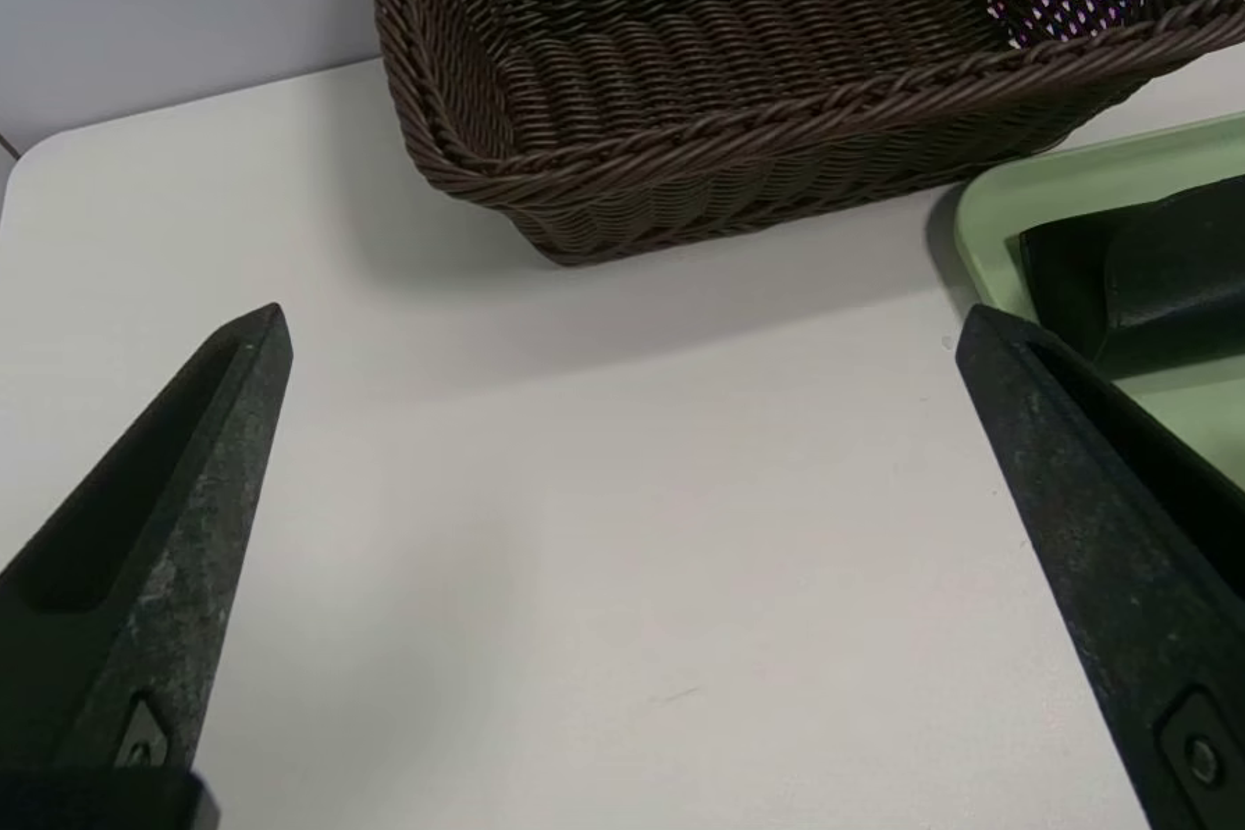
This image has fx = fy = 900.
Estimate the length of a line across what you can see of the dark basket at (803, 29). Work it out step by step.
True size: about 26.9 cm
Edges: (384, 64), (1185, 64)
Apparent size = 1185 - 384 = 801 px
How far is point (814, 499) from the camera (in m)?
0.323
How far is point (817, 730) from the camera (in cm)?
28.6
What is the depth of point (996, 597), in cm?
29.8
